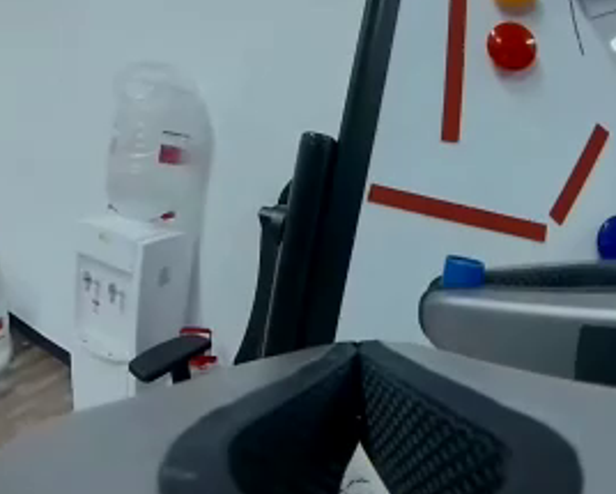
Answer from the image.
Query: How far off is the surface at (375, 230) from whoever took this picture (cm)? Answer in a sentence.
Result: It's 19.5 centimeters away.
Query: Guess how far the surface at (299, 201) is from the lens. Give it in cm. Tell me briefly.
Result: 19.0 centimeters or so.
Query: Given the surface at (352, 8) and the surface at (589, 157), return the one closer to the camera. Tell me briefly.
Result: Looks like the surface at (589, 157).
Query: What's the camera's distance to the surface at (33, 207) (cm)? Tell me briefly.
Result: Looks like 148.7 centimeters.
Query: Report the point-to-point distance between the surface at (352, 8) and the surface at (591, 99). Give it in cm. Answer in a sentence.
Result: I'd say 105.8 centimeters.
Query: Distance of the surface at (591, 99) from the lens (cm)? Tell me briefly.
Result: About 15.0 centimeters from the camera.
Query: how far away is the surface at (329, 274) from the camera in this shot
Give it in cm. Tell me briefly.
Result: Looks like 20.4 centimeters.
